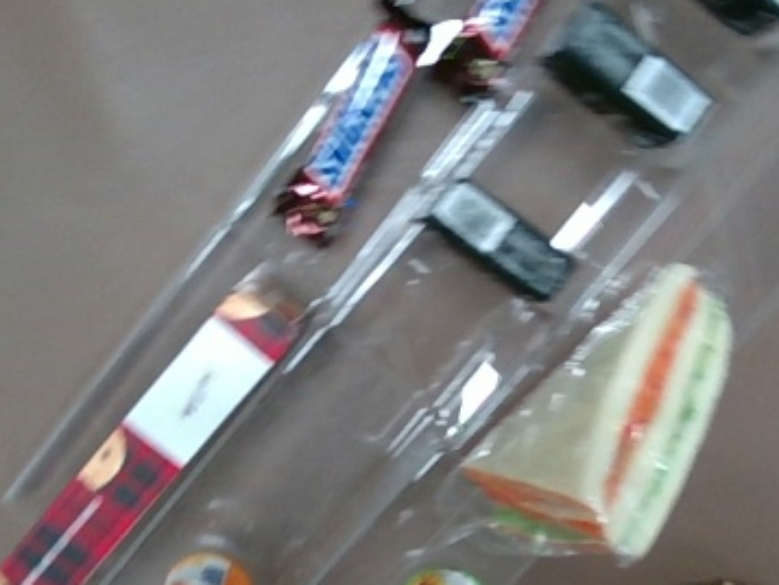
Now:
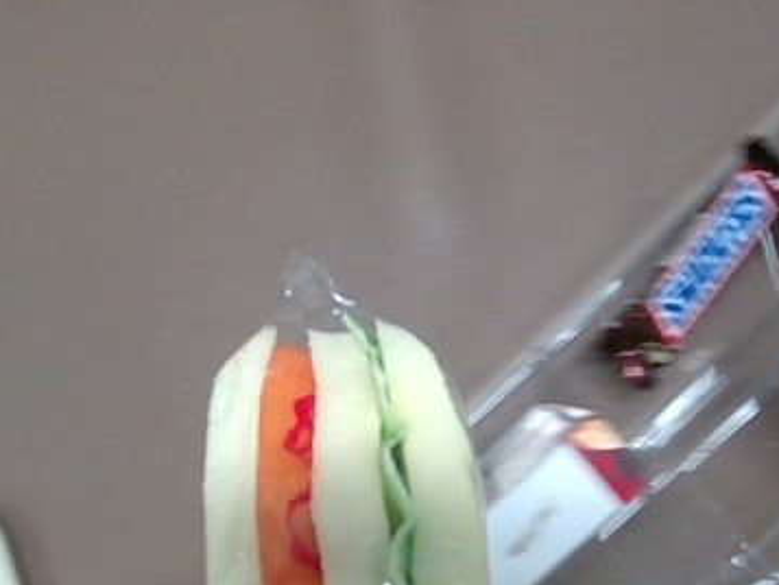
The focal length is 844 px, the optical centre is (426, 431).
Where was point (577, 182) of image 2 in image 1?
[247, 47]
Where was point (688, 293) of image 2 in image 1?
[341, 155]
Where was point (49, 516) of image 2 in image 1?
out of view
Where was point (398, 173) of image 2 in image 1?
[75, 57]
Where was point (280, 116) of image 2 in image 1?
out of view
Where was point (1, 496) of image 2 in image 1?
out of view
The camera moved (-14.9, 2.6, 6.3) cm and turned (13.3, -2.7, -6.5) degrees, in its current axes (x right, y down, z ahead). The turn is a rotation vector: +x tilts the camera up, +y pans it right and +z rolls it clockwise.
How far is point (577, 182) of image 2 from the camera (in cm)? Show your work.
In image 1: (247, 47)
Lens distortion: small
Without the rotation = (247, 47) rotated by (-13.3, 2.7, 6.5) degrees = (330, 252)
Disparity in x = 330 - 577 = -247 px
Pixels from centre = 330 - 426 = -96 px
Depth = (focal length * move right - pixels from centre * move ahead) / disparity = (844 * (-14.9) - (-96) * 6.3) / (-247) = (-12575.6 - (-604.8)) / (-247) = -11970.8 / (-247) = 48.5 cm
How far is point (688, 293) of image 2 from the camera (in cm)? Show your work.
In image 1: (341, 155)
Lens distortion: small
Without the rotation = (341, 155) rotated by (-13.3, 2.7, 6.5) degrees = (404, 355)
Disparity in x = 404 - 688 = -284 px
Pixels from centre = 404 - 426 = -22 px
Depth = (focal length * move right - pixels from centre * move ahead) / disparity = (844 * (-14.9) - (-22) * 6.3) / (-284) = (-12575.6 - (-138.6)) / (-284) = -12437 / (-284) = 43.8 cm
